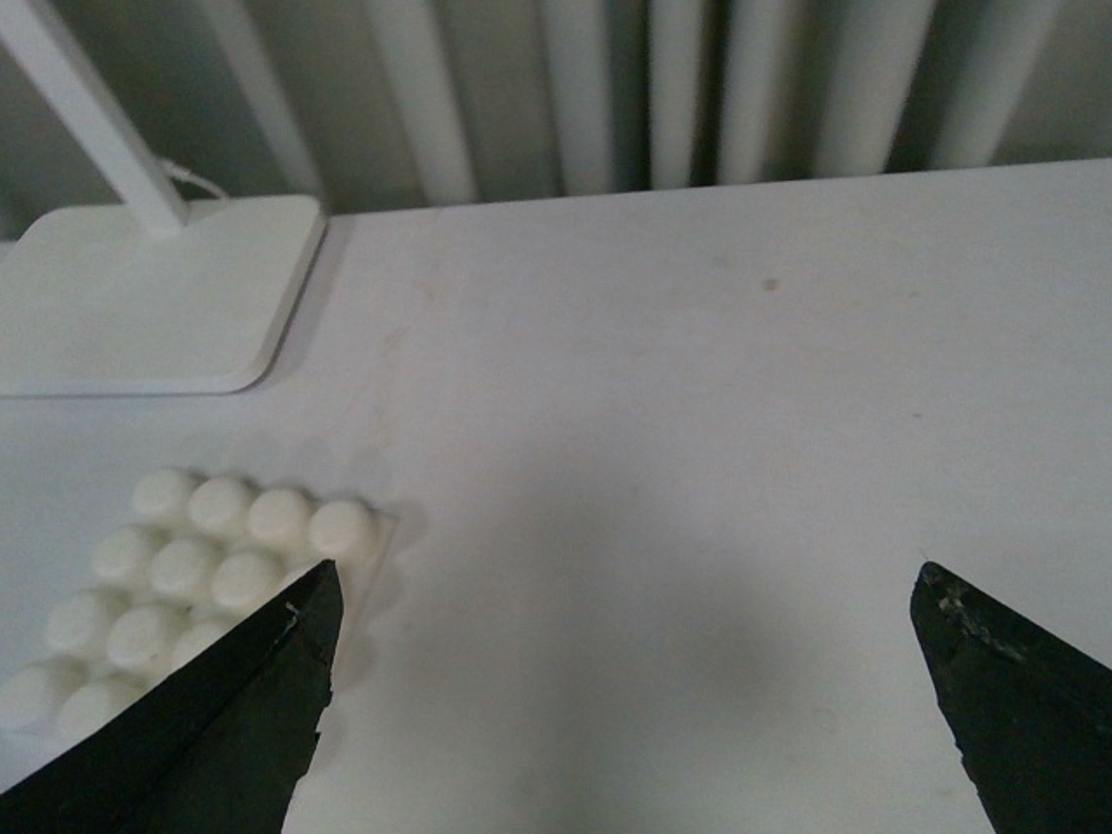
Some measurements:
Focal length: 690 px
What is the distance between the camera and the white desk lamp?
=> 42.4 centimetres
